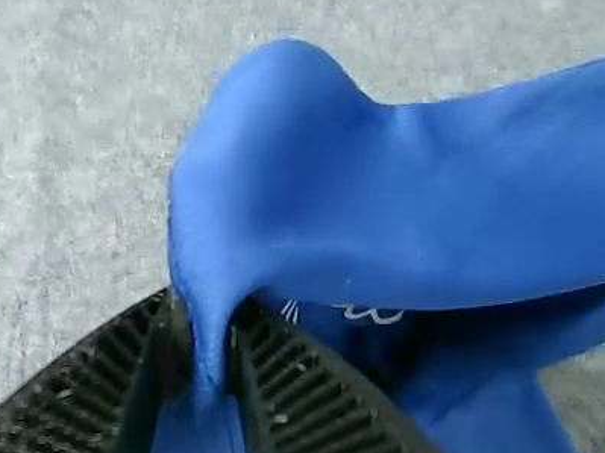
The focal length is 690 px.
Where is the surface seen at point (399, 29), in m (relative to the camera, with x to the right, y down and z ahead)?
(0.064, -0.132, 0.465)

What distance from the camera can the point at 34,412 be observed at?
3.63 inches

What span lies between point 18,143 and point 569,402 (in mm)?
343

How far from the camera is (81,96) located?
17.11 inches

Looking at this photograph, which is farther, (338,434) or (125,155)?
(125,155)

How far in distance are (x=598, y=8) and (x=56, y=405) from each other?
47.6cm

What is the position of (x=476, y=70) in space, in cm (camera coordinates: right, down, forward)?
(11.0, -9.9, 44.9)

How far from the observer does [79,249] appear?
0.380 m

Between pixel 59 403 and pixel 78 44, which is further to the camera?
pixel 78 44

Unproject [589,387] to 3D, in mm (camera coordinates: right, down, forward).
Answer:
(144, 81, 373)

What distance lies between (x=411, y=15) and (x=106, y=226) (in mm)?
249

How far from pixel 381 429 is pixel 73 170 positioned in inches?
13.84

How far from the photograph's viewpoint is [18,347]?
13.86 inches

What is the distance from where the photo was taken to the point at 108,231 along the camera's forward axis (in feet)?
1.269

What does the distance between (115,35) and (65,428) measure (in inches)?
16.28

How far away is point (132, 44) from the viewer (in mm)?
456

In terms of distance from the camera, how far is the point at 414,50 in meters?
0.456

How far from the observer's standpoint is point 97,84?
43.9 centimetres

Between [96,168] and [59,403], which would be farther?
[96,168]

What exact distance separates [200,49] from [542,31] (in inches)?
8.80

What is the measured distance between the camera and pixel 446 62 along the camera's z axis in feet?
1.480
